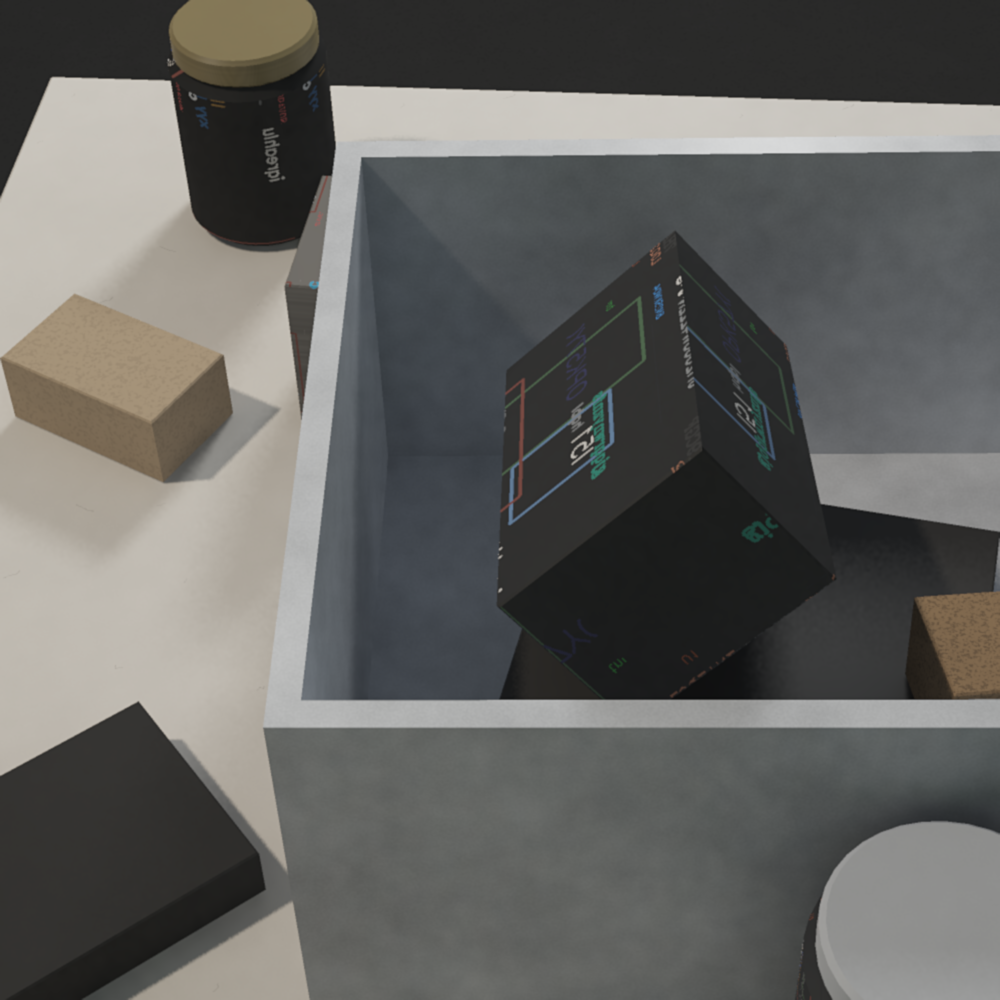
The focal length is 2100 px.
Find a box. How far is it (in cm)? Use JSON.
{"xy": [118, 386], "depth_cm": 94.4}
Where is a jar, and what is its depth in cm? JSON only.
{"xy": [252, 115], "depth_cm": 100.9}
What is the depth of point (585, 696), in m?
0.76
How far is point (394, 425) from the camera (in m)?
0.94
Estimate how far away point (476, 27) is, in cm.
257.9
